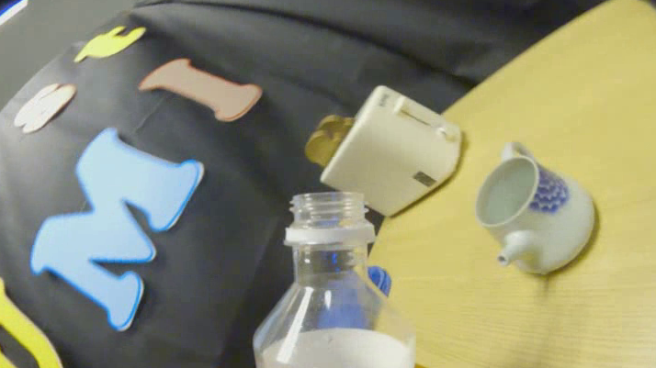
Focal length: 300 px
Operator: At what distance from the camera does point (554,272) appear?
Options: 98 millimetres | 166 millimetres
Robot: 166 millimetres
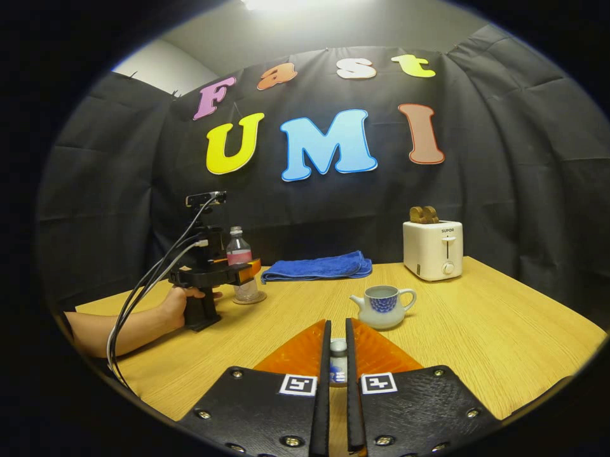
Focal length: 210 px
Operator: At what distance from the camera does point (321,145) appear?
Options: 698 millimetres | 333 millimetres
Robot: 698 millimetres
